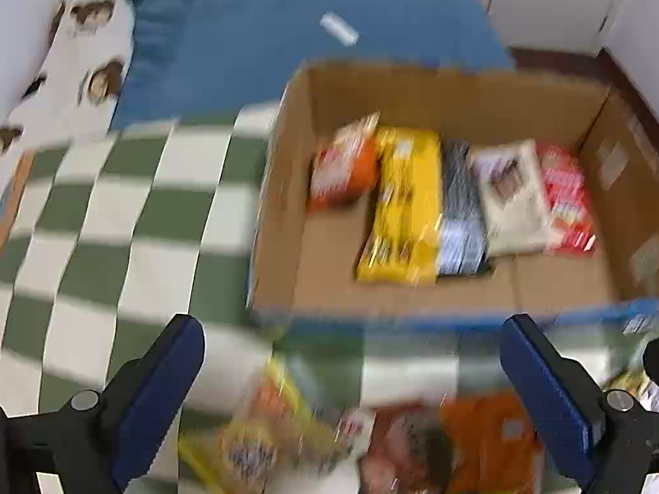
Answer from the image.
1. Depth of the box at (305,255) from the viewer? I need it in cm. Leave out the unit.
35.1
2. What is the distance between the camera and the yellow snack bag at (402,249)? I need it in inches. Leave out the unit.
13.0
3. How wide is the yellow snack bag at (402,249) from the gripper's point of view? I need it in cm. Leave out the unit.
5.8
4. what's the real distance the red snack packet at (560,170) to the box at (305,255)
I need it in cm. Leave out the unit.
28.7
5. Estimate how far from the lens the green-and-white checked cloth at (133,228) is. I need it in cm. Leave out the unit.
36.0
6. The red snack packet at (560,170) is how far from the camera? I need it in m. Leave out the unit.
0.395
